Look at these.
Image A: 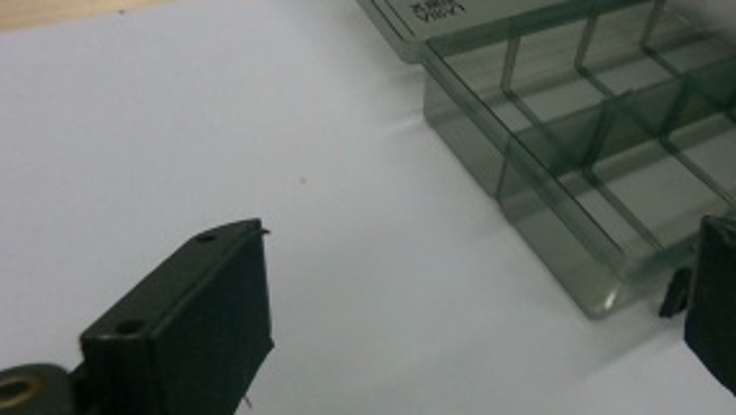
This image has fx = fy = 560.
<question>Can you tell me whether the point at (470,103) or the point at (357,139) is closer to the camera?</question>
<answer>the point at (470,103)</answer>
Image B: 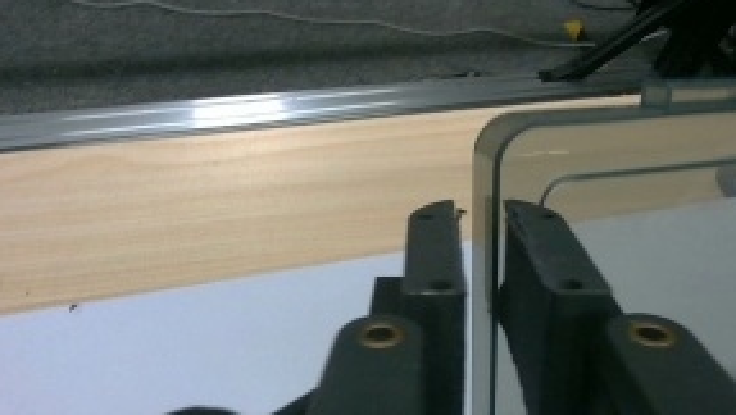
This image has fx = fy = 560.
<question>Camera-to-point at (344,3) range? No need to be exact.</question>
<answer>59 in</answer>
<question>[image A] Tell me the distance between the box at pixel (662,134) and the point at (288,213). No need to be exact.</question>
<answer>7 in</answer>
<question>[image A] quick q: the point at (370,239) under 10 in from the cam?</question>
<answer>yes</answer>
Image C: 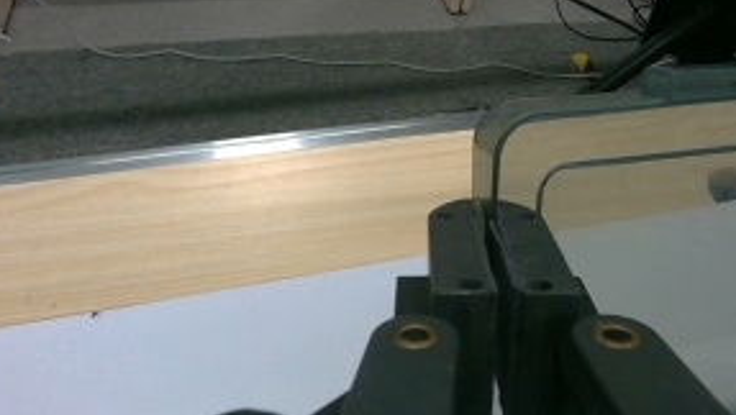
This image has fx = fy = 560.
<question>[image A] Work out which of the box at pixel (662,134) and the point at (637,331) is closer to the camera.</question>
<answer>the point at (637,331)</answer>
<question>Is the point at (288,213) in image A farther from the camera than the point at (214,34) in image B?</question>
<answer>no</answer>
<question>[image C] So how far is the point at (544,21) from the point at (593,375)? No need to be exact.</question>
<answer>60 in</answer>
